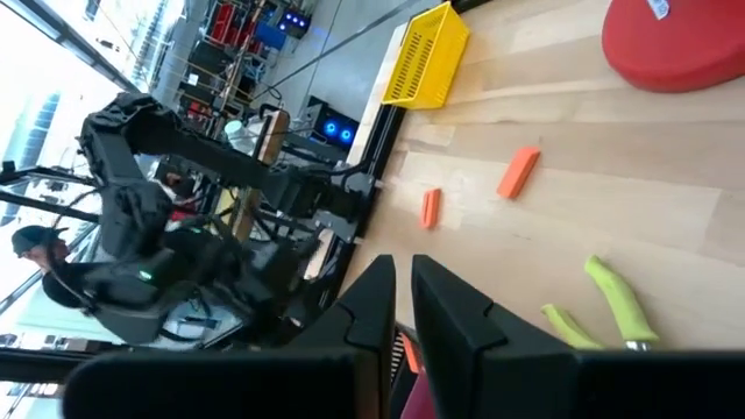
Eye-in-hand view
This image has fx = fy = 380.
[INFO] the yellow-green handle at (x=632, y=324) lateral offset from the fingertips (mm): 167 right
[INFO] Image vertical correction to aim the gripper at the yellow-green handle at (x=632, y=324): down
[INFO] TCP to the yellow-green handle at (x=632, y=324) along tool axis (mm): 115
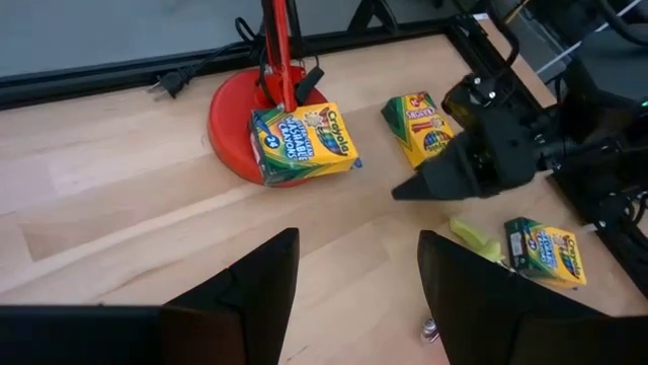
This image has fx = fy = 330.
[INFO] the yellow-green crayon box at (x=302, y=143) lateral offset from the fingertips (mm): 36 left
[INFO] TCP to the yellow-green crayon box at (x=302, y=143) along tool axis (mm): 232
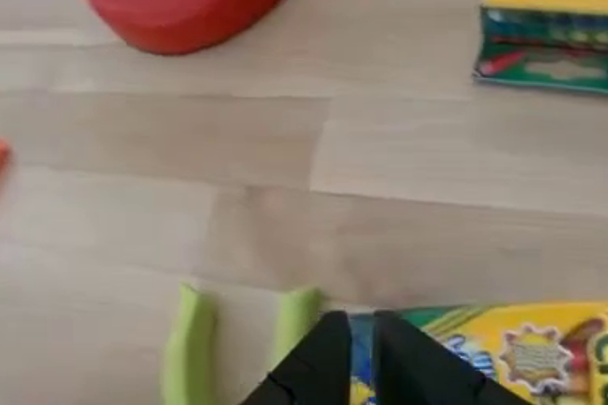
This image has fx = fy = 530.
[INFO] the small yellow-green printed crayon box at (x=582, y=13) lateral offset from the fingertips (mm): 86 right
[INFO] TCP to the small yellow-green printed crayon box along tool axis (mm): 112
